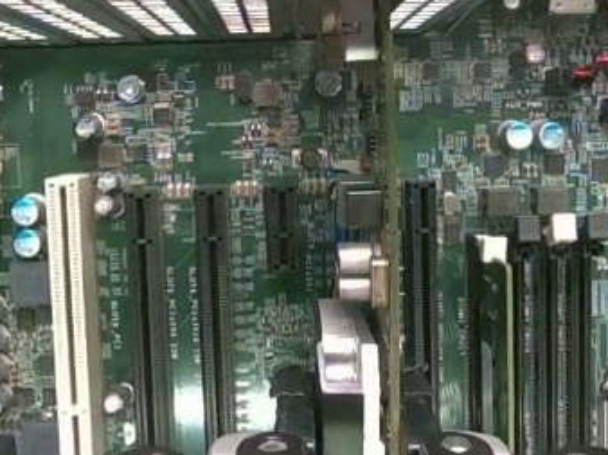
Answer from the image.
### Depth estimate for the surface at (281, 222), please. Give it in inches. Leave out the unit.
8.3

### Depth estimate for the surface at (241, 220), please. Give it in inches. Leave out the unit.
8.4

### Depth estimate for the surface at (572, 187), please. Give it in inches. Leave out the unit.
8.4

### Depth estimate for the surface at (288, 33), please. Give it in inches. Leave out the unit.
7.7

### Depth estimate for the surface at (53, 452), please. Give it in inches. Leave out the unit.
8.6

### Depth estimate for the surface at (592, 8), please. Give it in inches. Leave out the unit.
7.6

